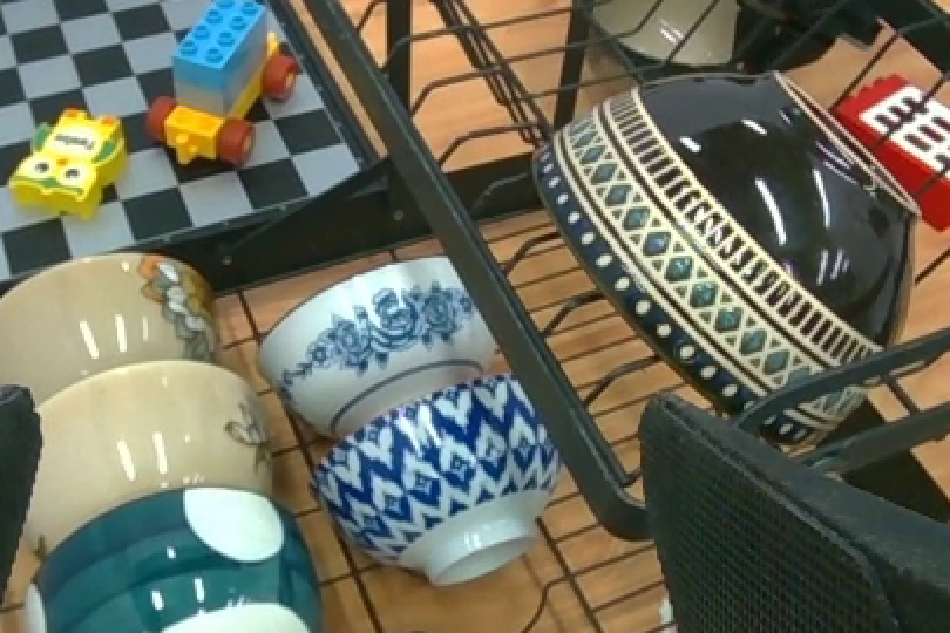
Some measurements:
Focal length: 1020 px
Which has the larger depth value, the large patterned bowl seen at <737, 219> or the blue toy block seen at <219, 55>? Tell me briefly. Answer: The blue toy block, it's more distant.
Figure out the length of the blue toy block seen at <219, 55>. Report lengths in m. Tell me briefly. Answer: Around 0.071 metres, longest side.
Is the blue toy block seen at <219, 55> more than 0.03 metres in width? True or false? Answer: True
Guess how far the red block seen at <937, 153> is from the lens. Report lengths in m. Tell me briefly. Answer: It's roughly 0.617 metres from the lens.
